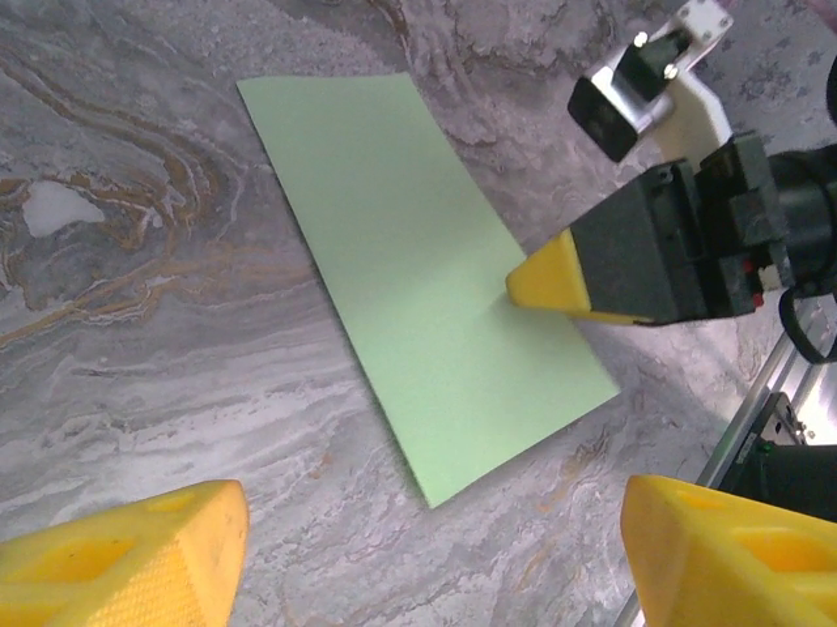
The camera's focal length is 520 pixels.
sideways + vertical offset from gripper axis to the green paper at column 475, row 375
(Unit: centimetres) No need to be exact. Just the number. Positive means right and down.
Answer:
(2, 7)
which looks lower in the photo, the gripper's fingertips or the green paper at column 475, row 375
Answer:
the gripper's fingertips
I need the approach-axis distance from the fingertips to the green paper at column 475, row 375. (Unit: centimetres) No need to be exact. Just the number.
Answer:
15
